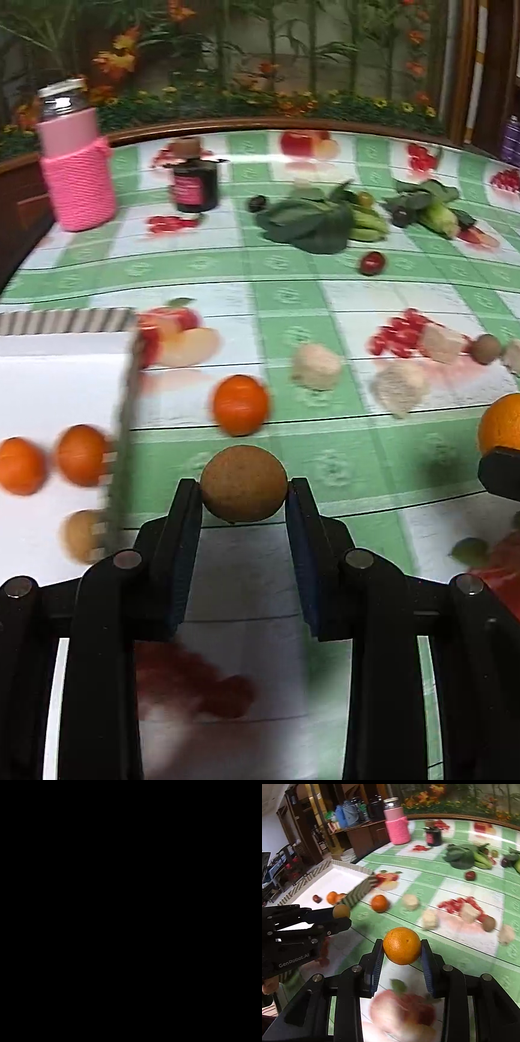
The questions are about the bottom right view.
Comparing the tray seen at (345, 876) and the large orange seen at (402, 946), the smaller distance from the camera belongs to the large orange.
Of the brown fruit seen at (341, 911) and the pink-sleeved jar seen at (397, 823), the more distant from the viewpoint is the pink-sleeved jar.
The breadth of the large orange seen at (402, 946) is about 3.1 centimeters.
